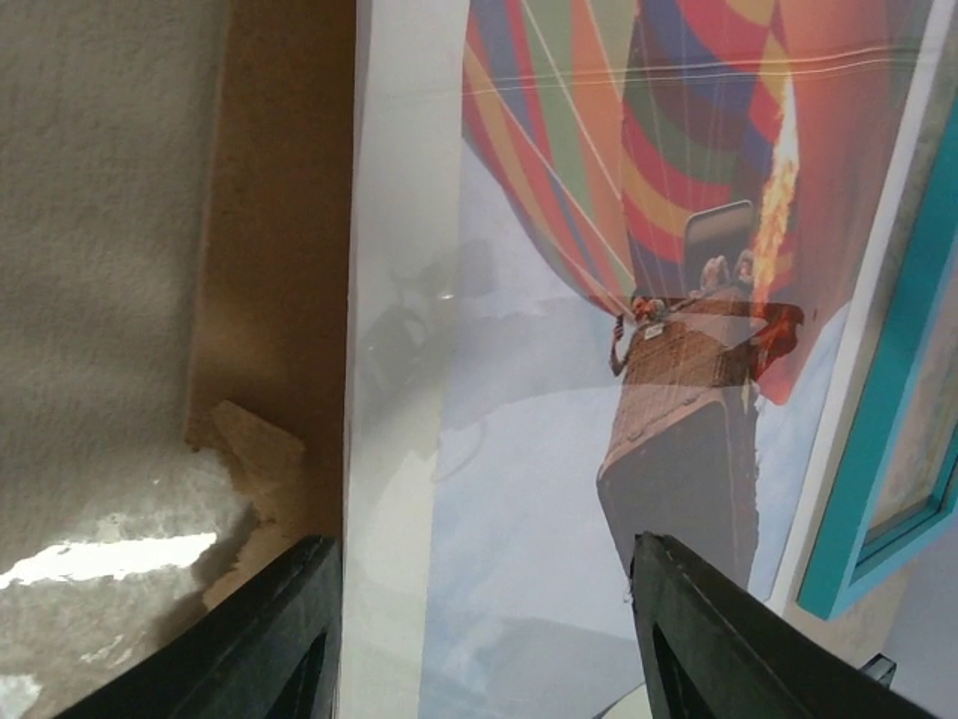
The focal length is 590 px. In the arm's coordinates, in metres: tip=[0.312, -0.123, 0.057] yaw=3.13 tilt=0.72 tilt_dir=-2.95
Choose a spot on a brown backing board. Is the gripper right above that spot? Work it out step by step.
Brown backing board: at (274, 276)
Spot straight below the gripper: (363, 475)
Gap right in the picture: about -0.013 m
Gap up in the picture: about 0.045 m
Picture right, in the arm's axes = (cos(yaw), sin(yaw)) = (cos(3.13), sin(3.13)) = (-1.000, 0.012)
Picture up, in the arm's axes = (-sin(yaw), cos(yaw)) = (-0.012, -1.000)
Move = gap right * picture right + gap up * picture up = -0.013 * (-1.000, 0.012) + 0.045 * (-0.012, -1.000) = (0.012, -0.045) m
Target = tip + move = (0.312, -0.123) + (0.012, -0.045) = (0.324, -0.168) m
Length of the move = sqrt(0.012^2 + (-0.045)^2) = 0.047 m
Lined up (within 0.02 m)? 0.047 >= 0.02, so no
